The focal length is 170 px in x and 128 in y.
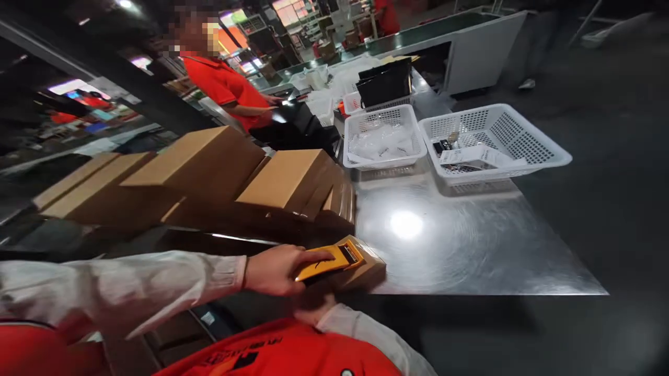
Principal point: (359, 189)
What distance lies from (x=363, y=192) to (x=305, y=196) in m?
0.346

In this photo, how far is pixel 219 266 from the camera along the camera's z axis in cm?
21.6

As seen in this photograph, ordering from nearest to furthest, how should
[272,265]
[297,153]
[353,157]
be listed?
[272,265] < [297,153] < [353,157]

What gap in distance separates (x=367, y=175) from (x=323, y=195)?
378 mm

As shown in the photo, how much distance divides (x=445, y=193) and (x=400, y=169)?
0.213m

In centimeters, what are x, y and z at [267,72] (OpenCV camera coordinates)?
(-112.6, -189.4, 202.6)

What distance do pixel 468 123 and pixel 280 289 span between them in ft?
2.863

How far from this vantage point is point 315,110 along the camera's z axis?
124.2 centimetres

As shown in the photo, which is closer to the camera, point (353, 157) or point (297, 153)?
point (297, 153)

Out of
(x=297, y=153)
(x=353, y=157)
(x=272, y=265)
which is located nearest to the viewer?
(x=272, y=265)

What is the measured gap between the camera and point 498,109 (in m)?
0.592

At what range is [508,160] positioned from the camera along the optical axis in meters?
0.537

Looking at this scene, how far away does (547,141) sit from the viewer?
45.4 centimetres

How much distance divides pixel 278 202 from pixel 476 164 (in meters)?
0.625

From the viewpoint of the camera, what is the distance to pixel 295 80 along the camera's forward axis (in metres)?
1.600

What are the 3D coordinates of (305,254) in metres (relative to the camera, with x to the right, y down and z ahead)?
(-0.087, 0.141, 0.270)

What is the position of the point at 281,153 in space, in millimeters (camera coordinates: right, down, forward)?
(-199, -123, 426)

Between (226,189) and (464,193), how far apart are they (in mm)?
686

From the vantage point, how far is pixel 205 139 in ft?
1.083

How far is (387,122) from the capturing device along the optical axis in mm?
779

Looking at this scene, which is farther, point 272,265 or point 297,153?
point 297,153

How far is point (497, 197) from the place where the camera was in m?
0.517
